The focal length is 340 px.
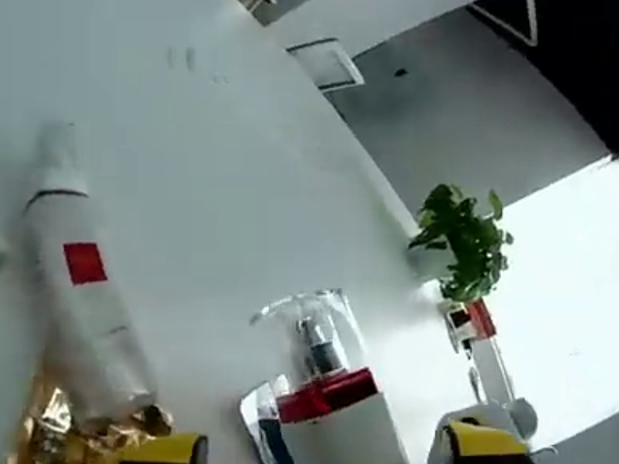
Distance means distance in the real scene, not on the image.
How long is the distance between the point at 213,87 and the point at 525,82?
327.0 cm

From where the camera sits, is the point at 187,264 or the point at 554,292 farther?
the point at 554,292

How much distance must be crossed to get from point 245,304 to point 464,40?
3855 mm

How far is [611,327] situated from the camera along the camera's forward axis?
5.194ft

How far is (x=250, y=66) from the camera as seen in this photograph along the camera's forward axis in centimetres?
50.4

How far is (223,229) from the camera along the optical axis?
23.5 cm

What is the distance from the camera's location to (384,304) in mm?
495

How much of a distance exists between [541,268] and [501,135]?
1173mm

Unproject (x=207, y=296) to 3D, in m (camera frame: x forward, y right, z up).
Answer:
(0.187, -0.060, -0.036)

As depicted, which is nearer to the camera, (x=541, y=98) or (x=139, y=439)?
(x=139, y=439)

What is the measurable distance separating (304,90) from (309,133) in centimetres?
26.0

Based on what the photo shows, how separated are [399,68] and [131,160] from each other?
3566mm

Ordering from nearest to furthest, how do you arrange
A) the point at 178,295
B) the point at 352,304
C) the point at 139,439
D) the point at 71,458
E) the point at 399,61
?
the point at 71,458, the point at 139,439, the point at 178,295, the point at 352,304, the point at 399,61

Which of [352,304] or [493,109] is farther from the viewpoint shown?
[493,109]

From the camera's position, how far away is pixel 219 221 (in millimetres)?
236

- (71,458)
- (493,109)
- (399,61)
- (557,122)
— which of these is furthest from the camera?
(399,61)

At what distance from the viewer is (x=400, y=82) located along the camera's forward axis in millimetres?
3086

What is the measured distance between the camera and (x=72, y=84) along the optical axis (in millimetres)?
159

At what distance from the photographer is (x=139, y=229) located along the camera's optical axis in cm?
16.6

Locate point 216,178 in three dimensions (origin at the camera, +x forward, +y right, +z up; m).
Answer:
(0.261, -0.074, 0.044)

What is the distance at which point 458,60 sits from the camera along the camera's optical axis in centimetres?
289.1

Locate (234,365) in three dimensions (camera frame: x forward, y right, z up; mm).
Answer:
(176, -43, -74)

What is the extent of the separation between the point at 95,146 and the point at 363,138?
3.111m
